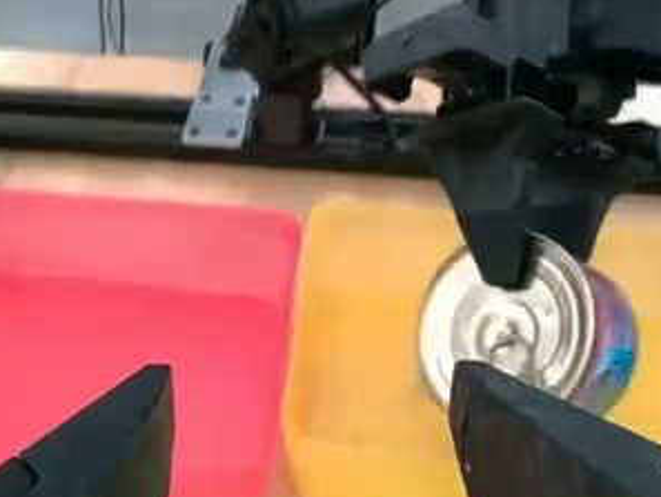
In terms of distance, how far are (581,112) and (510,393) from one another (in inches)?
10.83

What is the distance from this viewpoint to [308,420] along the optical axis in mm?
416

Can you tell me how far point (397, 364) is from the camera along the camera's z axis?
17.93 inches

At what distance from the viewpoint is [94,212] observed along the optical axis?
1.522 ft

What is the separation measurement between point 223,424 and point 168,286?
0.121 meters

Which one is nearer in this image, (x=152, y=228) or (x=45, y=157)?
(x=152, y=228)

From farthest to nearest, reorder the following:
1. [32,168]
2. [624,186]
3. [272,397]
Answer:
1. [32,168]
2. [272,397]
3. [624,186]

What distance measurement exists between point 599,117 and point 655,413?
19.3 cm

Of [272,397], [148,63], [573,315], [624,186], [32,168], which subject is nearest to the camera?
[573,315]

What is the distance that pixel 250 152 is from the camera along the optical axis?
592 mm

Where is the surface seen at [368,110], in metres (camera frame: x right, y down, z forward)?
(0.030, -0.118, 0.628)

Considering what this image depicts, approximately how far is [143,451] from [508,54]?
246mm

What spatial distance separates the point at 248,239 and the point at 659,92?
47.7 cm

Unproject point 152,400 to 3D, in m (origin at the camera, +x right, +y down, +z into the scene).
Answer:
(-0.023, 0.019, 0.089)

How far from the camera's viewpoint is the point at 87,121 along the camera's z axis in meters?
0.607

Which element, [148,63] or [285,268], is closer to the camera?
[285,268]

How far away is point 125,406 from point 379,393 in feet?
1.186

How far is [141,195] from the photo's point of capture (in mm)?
559

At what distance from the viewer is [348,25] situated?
0.516 meters

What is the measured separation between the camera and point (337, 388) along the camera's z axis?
17.23 inches

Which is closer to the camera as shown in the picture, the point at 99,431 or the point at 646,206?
the point at 99,431

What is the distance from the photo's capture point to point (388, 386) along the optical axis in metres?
0.441

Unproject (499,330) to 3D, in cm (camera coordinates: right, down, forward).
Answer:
(7.4, 3.7, 33.2)
